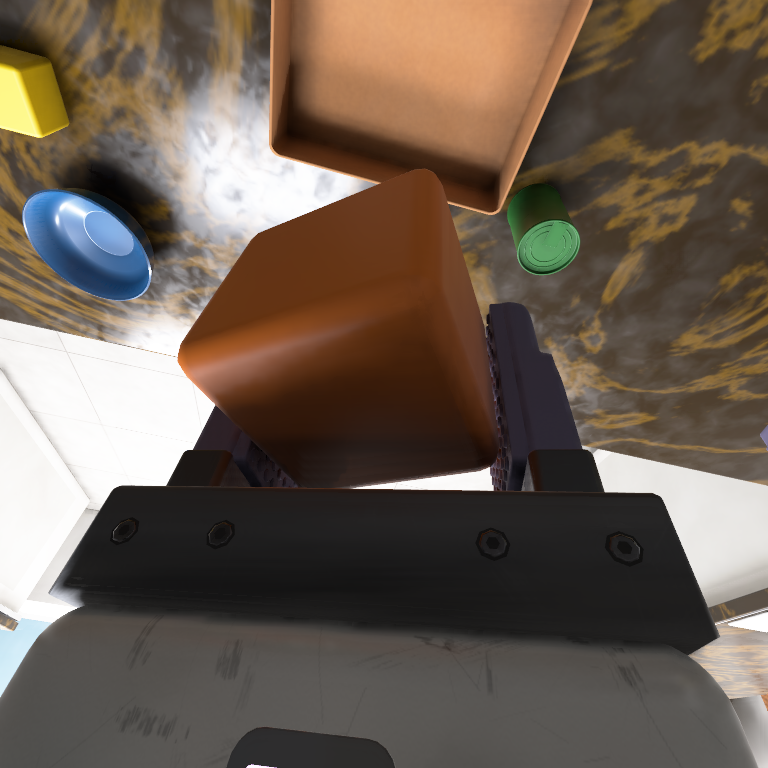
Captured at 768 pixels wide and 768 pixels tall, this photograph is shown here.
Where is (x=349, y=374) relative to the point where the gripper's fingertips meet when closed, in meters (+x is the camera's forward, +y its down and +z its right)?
(-0.064, 0.007, -0.011)

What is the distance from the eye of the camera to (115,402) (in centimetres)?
223.2

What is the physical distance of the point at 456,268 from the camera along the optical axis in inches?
3.12

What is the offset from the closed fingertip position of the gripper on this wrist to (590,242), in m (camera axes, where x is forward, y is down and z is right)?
(0.345, -0.157, 0.237)

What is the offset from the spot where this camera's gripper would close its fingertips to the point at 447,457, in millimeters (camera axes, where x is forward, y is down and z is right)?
(-49, 24, 8)

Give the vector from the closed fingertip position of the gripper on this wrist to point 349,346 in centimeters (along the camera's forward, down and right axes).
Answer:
(-6.8, 0.3, -1.0)

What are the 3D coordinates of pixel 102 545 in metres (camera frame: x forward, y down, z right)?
(0.068, 0.027, -0.047)

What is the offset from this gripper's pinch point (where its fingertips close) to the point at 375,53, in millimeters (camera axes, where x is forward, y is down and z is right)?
(236, -290, -13)

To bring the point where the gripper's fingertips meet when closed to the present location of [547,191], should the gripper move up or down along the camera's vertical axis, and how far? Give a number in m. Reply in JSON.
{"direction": "up", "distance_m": 0.191}

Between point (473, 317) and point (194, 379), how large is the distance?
0.191ft

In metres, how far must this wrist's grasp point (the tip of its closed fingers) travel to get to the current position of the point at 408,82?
0.370

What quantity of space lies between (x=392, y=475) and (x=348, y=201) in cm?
6.1

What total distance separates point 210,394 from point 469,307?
5.5cm

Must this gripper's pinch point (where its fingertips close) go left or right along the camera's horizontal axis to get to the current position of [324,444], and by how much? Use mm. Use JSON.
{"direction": "left", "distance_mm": 17}

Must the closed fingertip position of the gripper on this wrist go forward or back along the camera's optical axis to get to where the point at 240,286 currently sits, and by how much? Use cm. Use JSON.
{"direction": "back", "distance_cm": 5.2}

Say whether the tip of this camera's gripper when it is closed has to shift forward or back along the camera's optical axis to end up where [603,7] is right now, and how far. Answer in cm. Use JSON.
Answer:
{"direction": "forward", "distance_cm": 20.4}

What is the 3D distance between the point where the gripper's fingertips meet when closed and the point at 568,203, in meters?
0.419

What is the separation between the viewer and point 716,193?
1.398 ft

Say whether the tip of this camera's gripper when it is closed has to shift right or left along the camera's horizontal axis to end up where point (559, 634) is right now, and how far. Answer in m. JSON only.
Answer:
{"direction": "right", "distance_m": 0.018}

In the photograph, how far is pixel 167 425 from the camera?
2345mm
